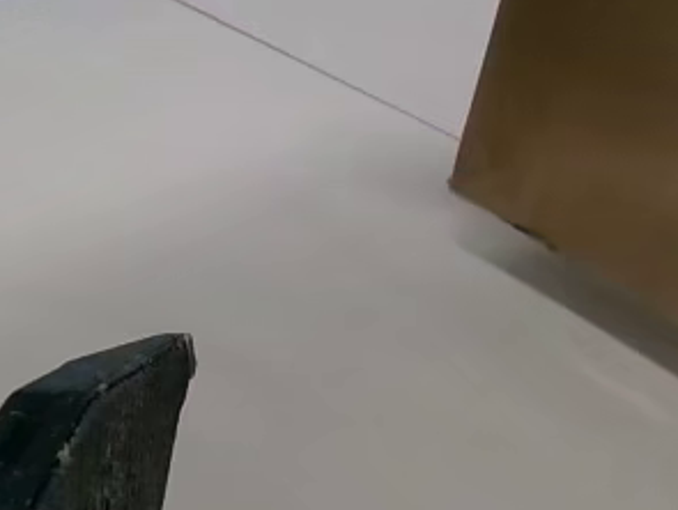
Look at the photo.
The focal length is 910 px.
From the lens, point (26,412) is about 7.7 centimetres away.
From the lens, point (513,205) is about 35.2 centimetres away.
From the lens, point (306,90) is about 53.5 centimetres away.
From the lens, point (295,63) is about 57.2 centimetres away.
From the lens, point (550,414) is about 30.0 centimetres away.
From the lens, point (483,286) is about 36.6 centimetres away.
